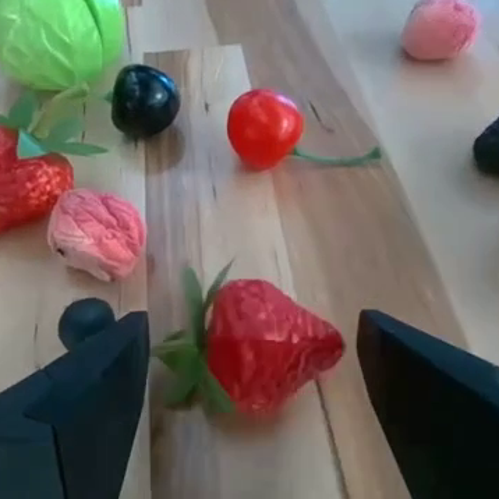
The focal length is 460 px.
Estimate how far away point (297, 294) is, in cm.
13.3
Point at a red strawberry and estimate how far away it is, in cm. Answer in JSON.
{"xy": [271, 346], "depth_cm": 10.0}
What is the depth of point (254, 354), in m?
0.099
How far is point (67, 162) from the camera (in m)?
0.144
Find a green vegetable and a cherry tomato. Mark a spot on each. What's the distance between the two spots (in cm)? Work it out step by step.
Green vegetable: at (52, 39), depth ≈ 15.9 cm
Cherry tomato: at (265, 126), depth ≈ 14.6 cm
Difference across the image ≈ 8.1 cm
Depth difference = 15.9 − 14.6 = 1.3 cm
Distance = √(difference across the image² + depth difference²) = √(8.1² + 1.3²) = 8.2 cm
